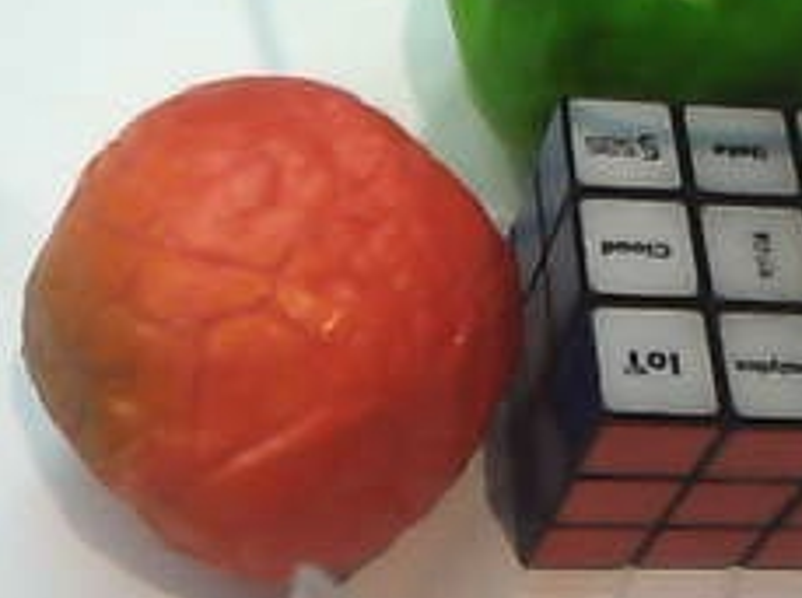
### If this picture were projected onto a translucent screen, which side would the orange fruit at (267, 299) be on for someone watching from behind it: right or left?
right

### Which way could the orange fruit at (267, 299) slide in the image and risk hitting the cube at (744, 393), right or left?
right

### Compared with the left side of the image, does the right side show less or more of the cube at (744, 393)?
more

